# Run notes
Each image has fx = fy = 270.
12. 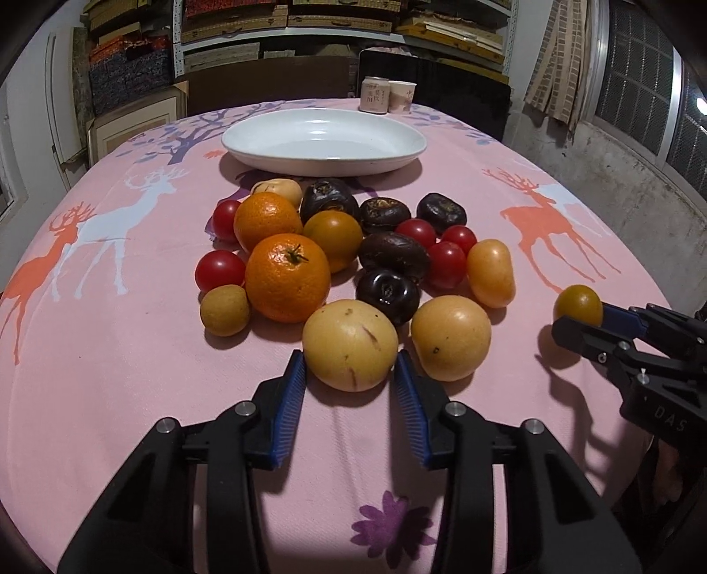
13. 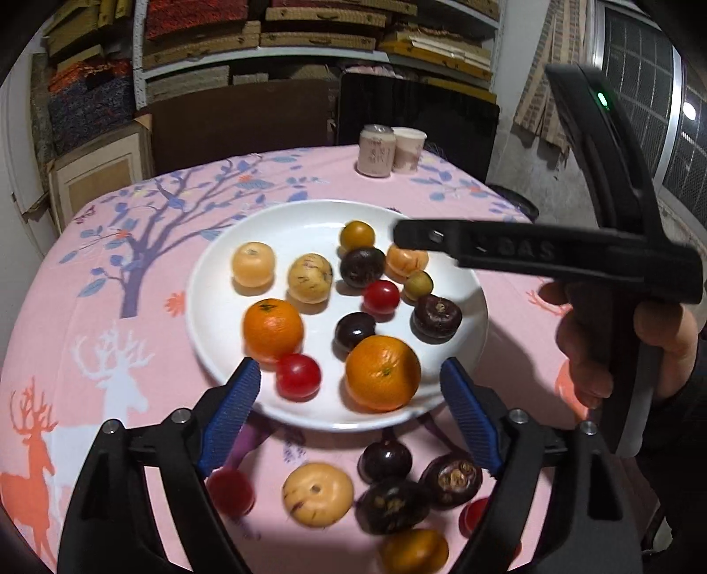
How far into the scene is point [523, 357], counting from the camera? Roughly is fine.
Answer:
22 centimeters.
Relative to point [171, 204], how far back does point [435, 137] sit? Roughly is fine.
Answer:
88 centimeters.
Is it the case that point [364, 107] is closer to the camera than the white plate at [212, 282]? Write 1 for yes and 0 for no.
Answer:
0
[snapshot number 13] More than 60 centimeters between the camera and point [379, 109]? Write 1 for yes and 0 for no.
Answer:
1
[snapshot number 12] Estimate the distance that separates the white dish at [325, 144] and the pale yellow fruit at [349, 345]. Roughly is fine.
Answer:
32 centimeters.
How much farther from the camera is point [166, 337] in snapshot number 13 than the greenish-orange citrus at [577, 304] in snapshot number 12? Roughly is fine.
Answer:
8 centimeters.
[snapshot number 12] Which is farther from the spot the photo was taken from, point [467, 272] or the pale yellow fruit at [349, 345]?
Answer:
Point [467, 272].
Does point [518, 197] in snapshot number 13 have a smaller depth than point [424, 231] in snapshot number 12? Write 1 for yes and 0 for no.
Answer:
0
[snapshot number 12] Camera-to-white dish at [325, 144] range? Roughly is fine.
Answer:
33 centimeters.
